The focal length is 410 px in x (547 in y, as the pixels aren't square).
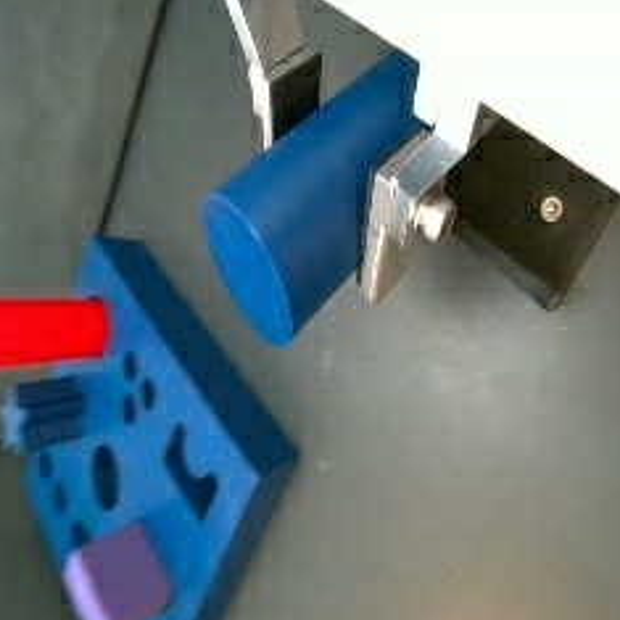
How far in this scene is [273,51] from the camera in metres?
0.132

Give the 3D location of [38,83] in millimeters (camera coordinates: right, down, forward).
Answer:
(-248, -155, 371)

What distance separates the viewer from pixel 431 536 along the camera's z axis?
253 mm

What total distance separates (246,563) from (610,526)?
0.800 ft

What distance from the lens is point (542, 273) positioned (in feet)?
0.702

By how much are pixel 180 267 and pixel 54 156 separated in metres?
0.157

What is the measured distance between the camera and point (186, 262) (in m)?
0.365

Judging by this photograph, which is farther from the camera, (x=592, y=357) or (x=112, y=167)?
(x=112, y=167)

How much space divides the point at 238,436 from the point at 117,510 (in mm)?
143

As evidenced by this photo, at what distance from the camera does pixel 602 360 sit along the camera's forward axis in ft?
0.678

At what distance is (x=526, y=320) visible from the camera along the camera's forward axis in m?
0.225

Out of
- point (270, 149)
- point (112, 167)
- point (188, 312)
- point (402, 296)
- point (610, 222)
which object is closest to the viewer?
point (270, 149)

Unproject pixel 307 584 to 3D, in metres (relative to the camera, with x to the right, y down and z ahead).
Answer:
(-0.002, 0.151, 0.300)

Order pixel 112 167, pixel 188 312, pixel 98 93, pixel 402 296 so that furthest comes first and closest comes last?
1. pixel 112 167
2. pixel 98 93
3. pixel 188 312
4. pixel 402 296

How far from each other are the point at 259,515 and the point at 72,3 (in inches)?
14.20

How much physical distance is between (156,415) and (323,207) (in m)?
0.239

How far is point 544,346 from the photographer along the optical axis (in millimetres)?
220

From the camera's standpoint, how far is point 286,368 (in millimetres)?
309

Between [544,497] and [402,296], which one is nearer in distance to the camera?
[544,497]

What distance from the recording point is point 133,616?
27.7 centimetres

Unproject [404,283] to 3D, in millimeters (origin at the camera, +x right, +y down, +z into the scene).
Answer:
(60, -12, 261)

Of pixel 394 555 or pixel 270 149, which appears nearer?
pixel 270 149

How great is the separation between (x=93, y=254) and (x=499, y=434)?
0.333 meters
